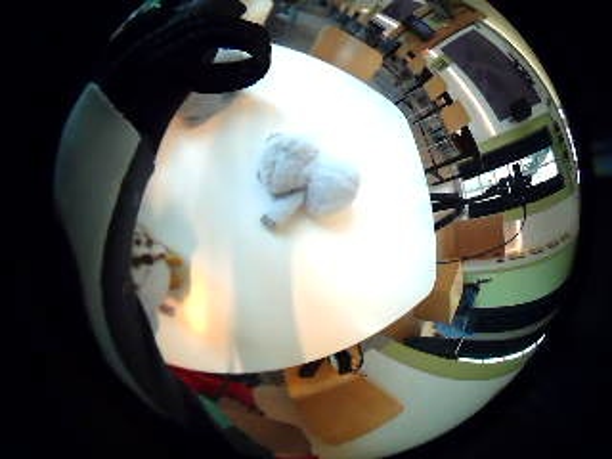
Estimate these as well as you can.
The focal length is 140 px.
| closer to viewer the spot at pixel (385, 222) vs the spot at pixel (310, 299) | The spot at pixel (310, 299) |
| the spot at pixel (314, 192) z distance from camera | 194 millimeters |
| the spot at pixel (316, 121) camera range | 265 millimeters |
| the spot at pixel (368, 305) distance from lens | 253 millimeters |
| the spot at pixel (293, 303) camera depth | 203 millimeters |
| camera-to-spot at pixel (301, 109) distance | 256 millimeters |
